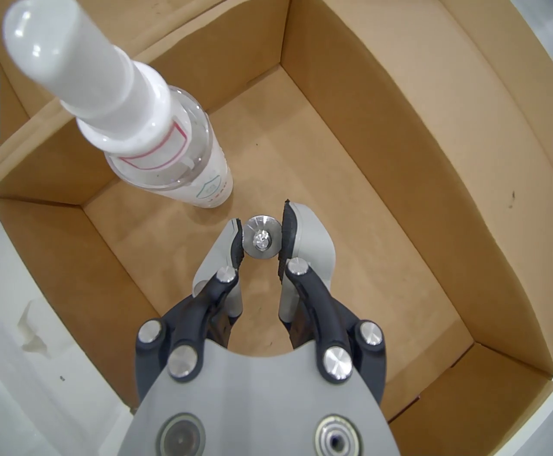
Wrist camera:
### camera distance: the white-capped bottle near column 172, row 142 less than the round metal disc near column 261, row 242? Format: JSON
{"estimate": true}

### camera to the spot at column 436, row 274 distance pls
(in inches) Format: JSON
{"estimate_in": 7}

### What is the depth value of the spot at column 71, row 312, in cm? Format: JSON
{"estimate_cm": 10}

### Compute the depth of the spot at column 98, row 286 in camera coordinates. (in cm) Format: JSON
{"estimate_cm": 13}

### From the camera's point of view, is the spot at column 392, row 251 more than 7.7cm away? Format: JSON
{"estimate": true}

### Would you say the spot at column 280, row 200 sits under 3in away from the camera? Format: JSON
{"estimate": false}

